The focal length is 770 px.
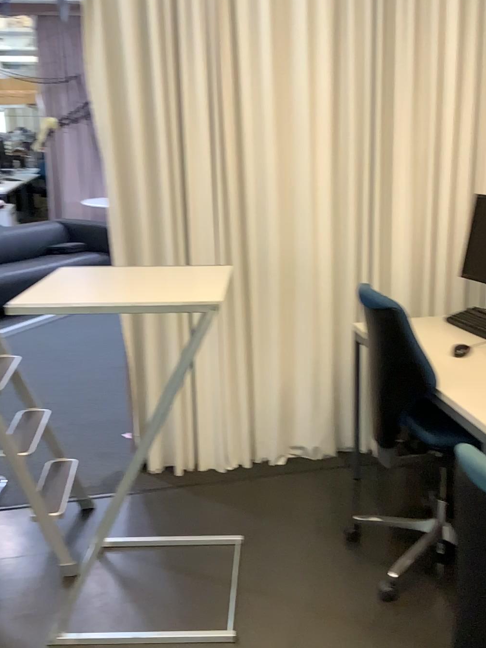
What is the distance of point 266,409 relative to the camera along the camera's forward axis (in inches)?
143

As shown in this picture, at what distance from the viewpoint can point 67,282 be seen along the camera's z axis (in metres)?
2.41

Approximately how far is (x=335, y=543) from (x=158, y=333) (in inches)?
48.5

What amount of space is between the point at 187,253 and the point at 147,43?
0.87m

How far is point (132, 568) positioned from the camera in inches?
110

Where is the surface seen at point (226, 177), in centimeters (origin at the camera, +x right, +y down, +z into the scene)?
(-7, -63, 331)

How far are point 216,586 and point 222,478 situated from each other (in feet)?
2.97

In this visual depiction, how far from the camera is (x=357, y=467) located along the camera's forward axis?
11.4 feet

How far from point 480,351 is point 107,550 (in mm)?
1547

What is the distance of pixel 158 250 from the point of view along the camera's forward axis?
134 inches

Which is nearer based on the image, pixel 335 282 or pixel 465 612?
pixel 465 612

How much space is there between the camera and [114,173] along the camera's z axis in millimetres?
3302

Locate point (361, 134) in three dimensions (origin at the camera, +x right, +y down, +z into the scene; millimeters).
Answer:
(513, -827, 3332)

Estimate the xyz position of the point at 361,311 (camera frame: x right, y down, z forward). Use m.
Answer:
(0.39, -0.04, 2.56)

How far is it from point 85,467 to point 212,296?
1.76m

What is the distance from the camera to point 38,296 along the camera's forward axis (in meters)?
2.33

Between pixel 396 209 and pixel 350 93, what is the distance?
1.81 ft

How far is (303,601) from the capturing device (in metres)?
2.61

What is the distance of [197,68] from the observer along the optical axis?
3.16 meters

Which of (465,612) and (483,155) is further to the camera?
(483,155)
